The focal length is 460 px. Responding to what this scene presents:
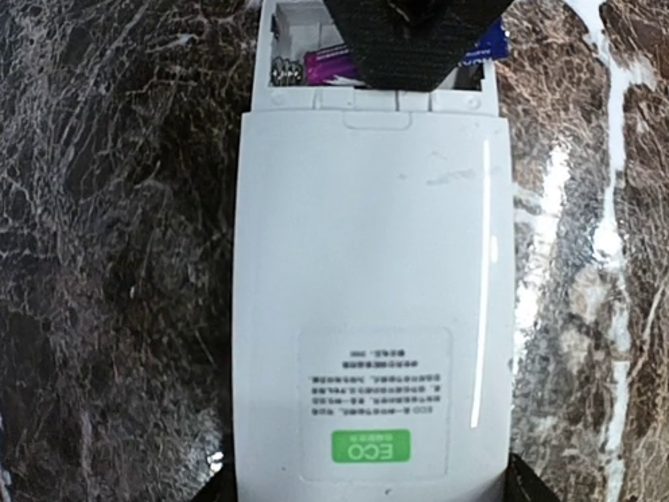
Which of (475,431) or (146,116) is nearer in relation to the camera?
(475,431)

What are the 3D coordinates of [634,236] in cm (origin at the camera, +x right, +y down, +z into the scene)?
(7.6, -0.3, 10.1)

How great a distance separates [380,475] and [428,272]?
0.040m

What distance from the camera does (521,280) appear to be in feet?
0.330

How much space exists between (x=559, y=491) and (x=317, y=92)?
0.364ft

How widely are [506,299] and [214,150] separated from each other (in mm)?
73

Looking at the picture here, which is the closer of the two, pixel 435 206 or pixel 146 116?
pixel 435 206

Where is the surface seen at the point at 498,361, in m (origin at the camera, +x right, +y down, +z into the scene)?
(0.031, 0.021, 0.082)

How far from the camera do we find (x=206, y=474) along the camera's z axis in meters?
0.099

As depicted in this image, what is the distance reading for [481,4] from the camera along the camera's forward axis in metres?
0.065

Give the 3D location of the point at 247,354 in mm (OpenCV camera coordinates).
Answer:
(-17, 19, 85)

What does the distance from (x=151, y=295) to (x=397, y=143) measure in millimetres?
65

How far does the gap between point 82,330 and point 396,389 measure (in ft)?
0.252

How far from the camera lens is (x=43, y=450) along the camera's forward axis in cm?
10.0

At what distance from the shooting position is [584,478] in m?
0.096

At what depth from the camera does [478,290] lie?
3.27 inches

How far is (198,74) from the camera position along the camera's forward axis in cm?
10.6

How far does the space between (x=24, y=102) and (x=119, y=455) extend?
9.9 centimetres

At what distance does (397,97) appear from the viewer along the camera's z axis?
0.087 metres

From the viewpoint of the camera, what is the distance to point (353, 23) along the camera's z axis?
72mm
